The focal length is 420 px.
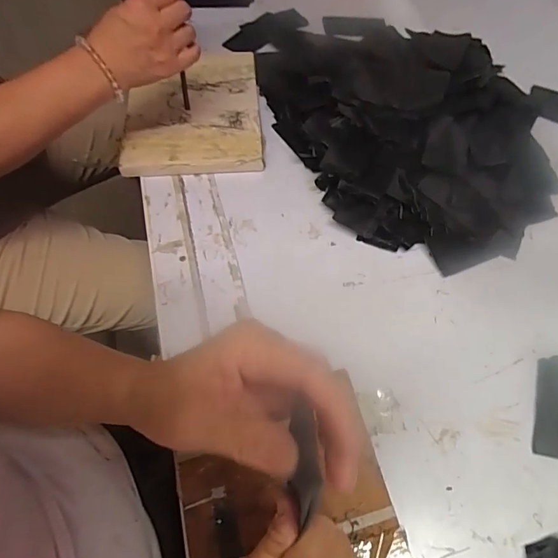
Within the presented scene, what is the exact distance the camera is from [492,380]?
1.417 feet

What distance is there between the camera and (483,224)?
520mm

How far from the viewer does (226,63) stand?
704mm

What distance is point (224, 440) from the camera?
17.8 cm

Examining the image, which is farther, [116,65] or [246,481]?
[116,65]

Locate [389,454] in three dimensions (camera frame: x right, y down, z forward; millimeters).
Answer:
(109, 172, 397)

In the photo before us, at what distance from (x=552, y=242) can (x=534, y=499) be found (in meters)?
0.33

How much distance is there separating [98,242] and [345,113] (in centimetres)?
38.9

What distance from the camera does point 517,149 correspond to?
21.25 inches

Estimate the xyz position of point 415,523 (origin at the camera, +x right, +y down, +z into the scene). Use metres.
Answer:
(0.125, 0.224, 0.368)

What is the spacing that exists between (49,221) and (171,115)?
9.02 inches

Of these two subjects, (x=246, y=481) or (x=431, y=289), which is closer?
(x=246, y=481)

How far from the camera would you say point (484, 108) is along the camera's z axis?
50.0 centimetres

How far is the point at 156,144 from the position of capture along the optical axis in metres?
0.60

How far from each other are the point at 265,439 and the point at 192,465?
0.25 meters

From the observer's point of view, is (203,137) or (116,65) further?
(203,137)

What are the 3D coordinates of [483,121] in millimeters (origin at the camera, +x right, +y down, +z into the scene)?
(260, -200, 517)

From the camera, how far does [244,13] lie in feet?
2.73

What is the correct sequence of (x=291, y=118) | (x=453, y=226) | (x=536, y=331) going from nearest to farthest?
(x=536, y=331) → (x=453, y=226) → (x=291, y=118)

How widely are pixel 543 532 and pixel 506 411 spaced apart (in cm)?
11.0

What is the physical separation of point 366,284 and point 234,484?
262 mm

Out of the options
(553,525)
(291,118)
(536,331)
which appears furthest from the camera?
(291,118)

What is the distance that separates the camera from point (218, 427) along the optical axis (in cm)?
18.1
